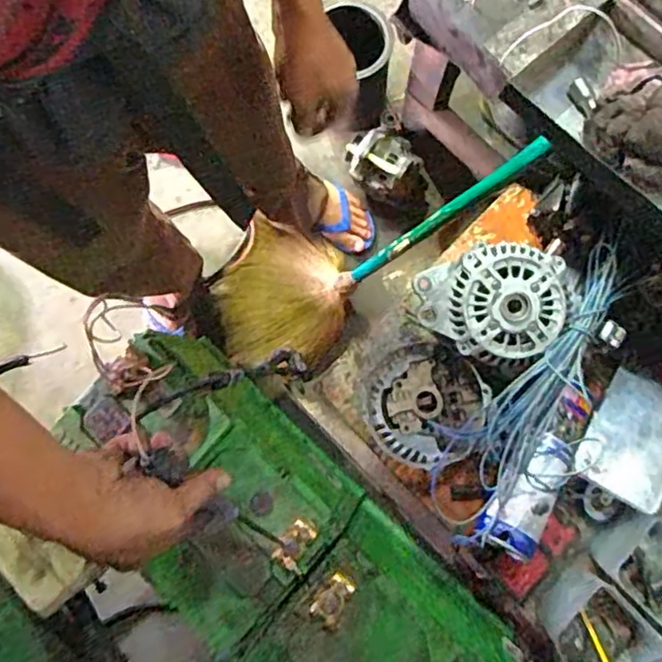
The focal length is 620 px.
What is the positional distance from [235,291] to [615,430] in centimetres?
81.2

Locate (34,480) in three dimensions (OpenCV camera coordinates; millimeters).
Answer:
(-174, 85, 398)

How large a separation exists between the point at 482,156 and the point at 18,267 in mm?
985

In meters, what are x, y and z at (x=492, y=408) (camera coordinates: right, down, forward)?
(0.179, 0.082, 0.683)

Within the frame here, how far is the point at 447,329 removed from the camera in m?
0.666

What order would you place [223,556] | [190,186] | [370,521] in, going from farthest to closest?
[190,186] → [370,521] → [223,556]

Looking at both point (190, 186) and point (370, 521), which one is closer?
point (370, 521)

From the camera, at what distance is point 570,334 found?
0.651 metres

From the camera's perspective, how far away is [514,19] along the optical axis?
2.433 feet

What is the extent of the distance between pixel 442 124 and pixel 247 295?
1.734ft

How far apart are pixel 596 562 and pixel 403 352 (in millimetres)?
329

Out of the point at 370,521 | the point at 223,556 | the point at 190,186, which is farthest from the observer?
the point at 190,186

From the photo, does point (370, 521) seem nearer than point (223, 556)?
No

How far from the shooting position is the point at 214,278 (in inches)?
51.38

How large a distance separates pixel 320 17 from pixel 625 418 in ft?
1.817

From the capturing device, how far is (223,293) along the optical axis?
4.264 feet

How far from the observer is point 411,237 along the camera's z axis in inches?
38.88

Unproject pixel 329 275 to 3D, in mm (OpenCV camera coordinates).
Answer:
(0, -116, 1233)

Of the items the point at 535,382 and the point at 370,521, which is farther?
the point at 370,521

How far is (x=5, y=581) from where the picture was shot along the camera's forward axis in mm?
508

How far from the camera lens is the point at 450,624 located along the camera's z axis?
2.306ft

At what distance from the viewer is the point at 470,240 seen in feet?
2.590

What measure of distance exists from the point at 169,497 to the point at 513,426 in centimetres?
37.5
